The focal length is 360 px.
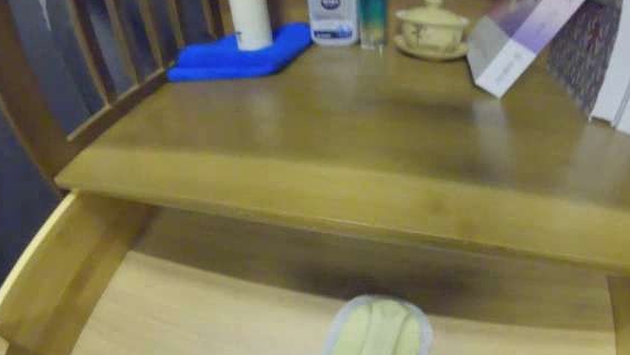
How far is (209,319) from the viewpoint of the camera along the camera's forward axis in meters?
0.256

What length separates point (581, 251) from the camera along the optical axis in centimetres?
15.0

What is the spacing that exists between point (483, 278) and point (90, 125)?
392mm

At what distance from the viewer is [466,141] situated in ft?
0.781

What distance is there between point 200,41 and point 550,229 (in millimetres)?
466

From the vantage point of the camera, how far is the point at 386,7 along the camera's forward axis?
0.392 metres

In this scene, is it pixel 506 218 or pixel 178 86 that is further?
pixel 178 86

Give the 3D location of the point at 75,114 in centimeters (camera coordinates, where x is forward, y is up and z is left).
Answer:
(90.7, 26.0, 74.0)

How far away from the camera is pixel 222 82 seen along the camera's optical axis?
0.363 meters

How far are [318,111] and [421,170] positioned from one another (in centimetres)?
11.2

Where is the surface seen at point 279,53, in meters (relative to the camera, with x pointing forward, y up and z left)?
(0.375, 0.160, 0.041)

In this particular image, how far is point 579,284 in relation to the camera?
0.795 ft

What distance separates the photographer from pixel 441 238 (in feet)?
0.557

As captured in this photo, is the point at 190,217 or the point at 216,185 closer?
the point at 216,185

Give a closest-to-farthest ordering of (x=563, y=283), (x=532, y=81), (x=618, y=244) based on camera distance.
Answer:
(x=618, y=244) < (x=563, y=283) < (x=532, y=81)

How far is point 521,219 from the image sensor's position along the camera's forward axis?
0.570 feet

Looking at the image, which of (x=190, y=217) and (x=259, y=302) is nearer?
(x=259, y=302)

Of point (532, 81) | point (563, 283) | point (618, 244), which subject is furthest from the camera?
point (532, 81)

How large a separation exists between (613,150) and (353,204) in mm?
242

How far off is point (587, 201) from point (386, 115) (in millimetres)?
166

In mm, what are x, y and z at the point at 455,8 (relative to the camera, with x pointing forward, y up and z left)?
(377, 256, -171)

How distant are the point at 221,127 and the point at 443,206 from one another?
0.605 ft

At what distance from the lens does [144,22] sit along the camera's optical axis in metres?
0.331
